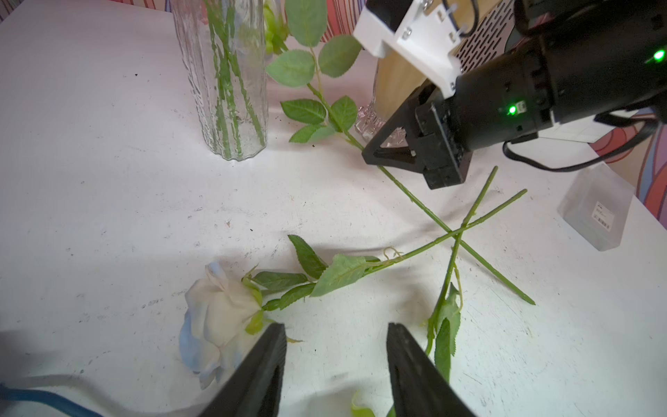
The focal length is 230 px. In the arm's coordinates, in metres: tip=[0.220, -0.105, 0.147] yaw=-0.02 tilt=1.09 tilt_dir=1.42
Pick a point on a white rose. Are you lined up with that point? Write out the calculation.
White rose: at (216, 342)
Where the gripper would land if lowered vertically: (296, 358)
Gap right in the picture ≈ -0.058 m
Gap up in the picture ≈ 0.005 m
Picture right, in the arm's axes = (cos(yaw), sin(yaw)) = (cos(-0.02), sin(-0.02)) = (1.000, -0.020)
Picture up, in the arm's axes = (-sin(yaw), cos(yaw)) = (0.020, 1.000)
Move = gap right × picture right + gap up × picture up = -0.058 × (1.000, -0.020) + 0.005 × (0.020, 1.000) = (-0.058, 0.006) m
New position = tip + move = (0.220, -0.105) + (-0.058, 0.006) = (0.162, -0.099) m
Distance to move = √((-0.058)² + 0.006²) = 0.058 m
Lined up (within 0.02 m)? 0.058 ≥ 0.02, so no
